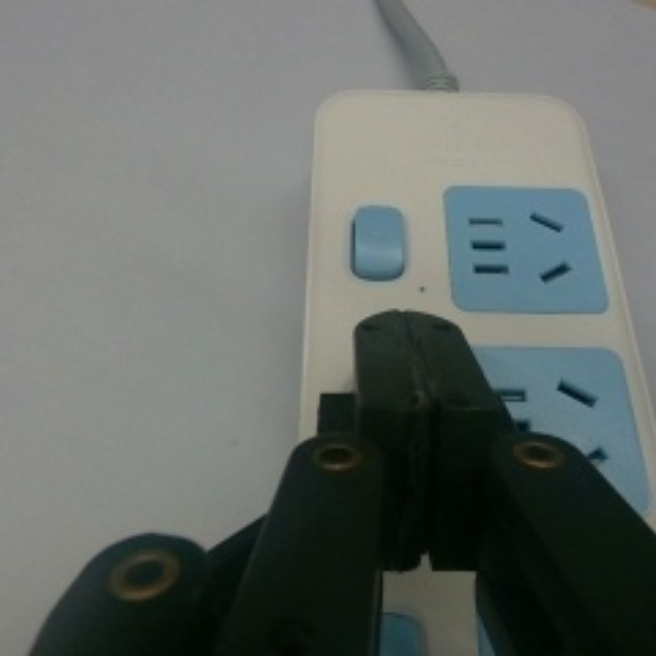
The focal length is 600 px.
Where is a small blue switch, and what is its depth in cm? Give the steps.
Position in the image: (381, 228)
Edges: (353, 243), (403, 243)
Size in the image = 403 - 353 = 50 px
Physical size ~ 1.1 cm
Distance = focal length * physical size / size in the image = 600 * 1.1 / 50 = 13.2 cm
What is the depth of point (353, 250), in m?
0.132
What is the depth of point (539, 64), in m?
0.209
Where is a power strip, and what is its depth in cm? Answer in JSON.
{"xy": [460, 233], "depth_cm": 13.5}
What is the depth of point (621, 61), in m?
0.210
